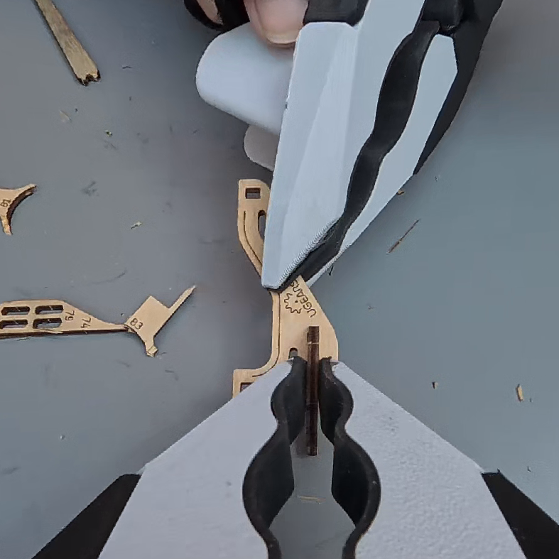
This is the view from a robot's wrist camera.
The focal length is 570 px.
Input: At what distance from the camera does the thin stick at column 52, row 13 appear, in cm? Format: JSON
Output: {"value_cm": 27.3}
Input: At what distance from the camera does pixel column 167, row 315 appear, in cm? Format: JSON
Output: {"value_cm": 19.2}
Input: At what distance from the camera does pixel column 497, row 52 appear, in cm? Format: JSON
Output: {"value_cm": 25.1}
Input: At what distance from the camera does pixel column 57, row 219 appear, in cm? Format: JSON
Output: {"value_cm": 22.2}
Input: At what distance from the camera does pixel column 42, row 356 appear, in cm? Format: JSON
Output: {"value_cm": 19.2}
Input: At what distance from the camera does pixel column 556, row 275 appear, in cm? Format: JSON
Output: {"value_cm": 19.3}
